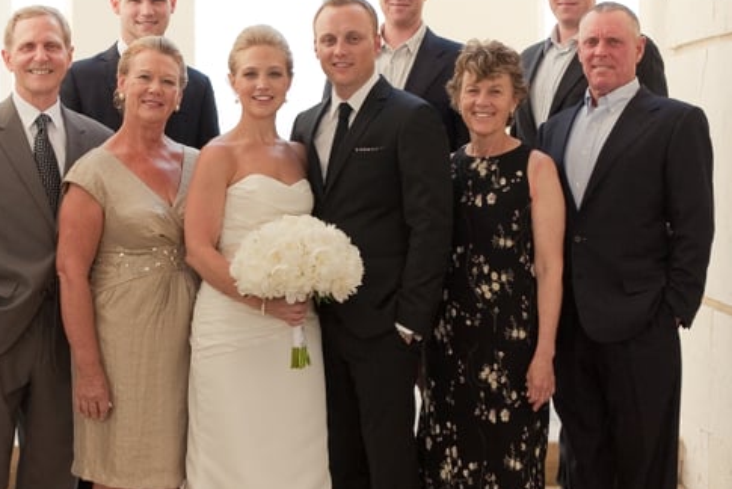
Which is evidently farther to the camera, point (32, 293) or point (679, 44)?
point (679, 44)

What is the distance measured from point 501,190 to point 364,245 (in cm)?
45

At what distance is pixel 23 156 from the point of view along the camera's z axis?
14.6 ft

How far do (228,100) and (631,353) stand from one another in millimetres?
5704

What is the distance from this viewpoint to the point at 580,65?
4.93 metres

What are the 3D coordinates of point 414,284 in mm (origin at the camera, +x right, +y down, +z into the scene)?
(144, 120, 4290)

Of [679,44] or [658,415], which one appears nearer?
[658,415]

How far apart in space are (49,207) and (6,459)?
2.72 ft

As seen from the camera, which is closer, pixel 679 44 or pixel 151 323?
pixel 151 323

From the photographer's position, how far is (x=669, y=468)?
457 cm

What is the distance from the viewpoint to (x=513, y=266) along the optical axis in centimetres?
439

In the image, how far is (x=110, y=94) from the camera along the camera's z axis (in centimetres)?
523

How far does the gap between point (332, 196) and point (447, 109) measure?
710mm

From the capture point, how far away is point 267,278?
4104mm

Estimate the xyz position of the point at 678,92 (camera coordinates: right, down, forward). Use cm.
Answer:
(129, -63, 591)

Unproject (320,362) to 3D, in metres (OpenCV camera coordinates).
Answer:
(-0.14, 0.37, 4.45)

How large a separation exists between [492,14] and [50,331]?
543cm

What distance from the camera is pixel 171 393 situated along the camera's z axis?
4.41 m

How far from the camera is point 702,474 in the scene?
5.62 m

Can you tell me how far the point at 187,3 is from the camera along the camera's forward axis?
9216mm

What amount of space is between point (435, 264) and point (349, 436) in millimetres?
671
